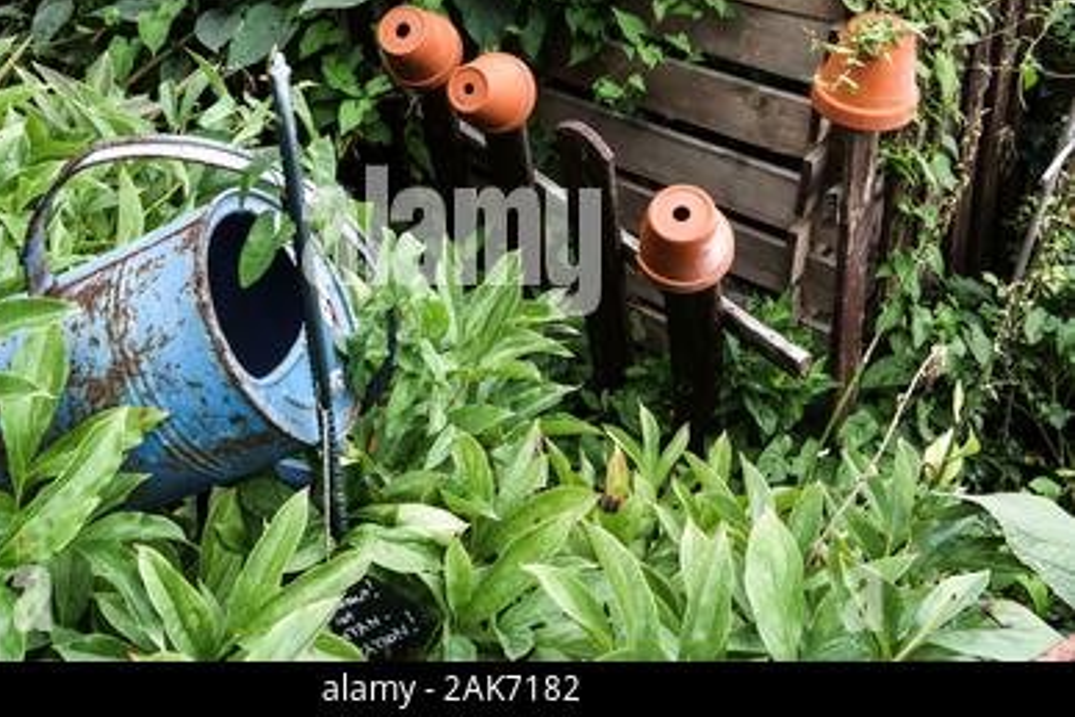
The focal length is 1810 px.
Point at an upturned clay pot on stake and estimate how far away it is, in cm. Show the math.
Location: (860, 123)
Opposite edges: (846, 405), (874, 12)
Size in the image = sqrt((874 - 846)^2 + (405 - 12)^2) = 394 px
True size ≈ 48.0 cm
Distance from the camera = focal length * true size / size in the image = 1810 * 48.0 / 394 = 220.5 cm
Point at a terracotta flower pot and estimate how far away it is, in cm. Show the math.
Location: (868, 81)
Opposite edges: (840, 125), (904, 23)
Size in the image = sqrt((904 - 840)^2 + (125 - 23)^2) = 120 px
True size ≈ 14.7 cm
Distance from the camera = focal length * true size / size in the image = 1810 * 14.7 / 120 = 221.7 cm
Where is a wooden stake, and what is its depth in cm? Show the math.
Location: (610, 275)
Opposite edges: (580, 123), (619, 386)
Size in the image = sqrt((619 - 580)^2 + (386 - 123)^2) = 266 px
True size ≈ 34.8 cm
Distance from the camera = focal length * true size / size in the image = 1810 * 34.8 / 266 = 236.8 cm
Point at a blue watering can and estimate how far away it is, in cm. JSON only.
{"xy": [184, 336], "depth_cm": 158.5}
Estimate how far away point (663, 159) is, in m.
2.486
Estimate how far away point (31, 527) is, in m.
1.530
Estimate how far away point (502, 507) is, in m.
1.750
